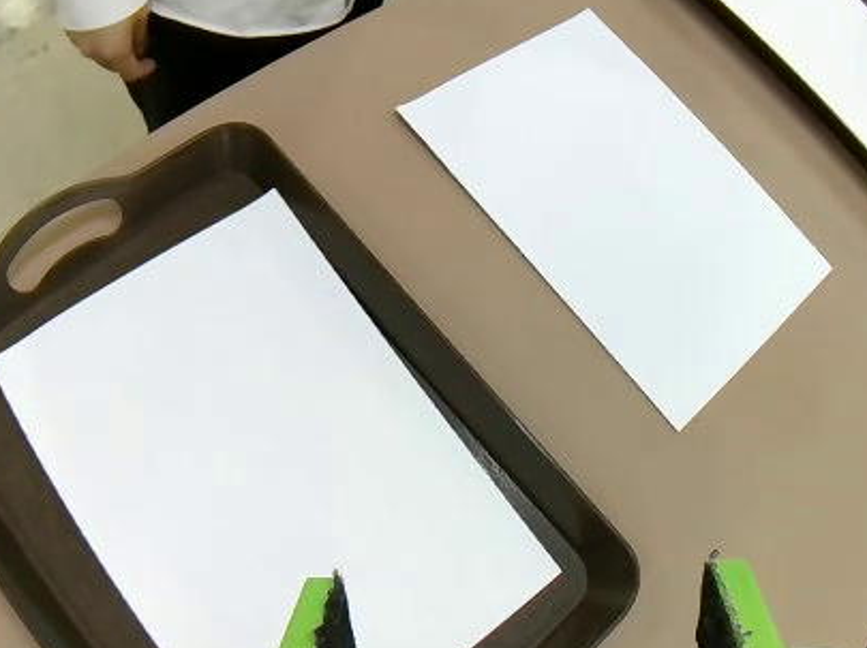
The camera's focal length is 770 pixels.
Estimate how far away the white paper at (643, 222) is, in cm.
57.8
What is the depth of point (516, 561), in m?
0.439
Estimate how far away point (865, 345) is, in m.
0.567
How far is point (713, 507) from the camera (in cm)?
48.7
